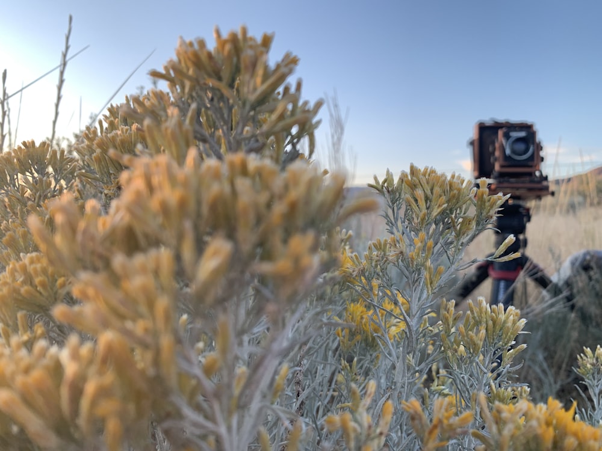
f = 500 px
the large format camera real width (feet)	0.7
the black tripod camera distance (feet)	5.2
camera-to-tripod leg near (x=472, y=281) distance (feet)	5.9
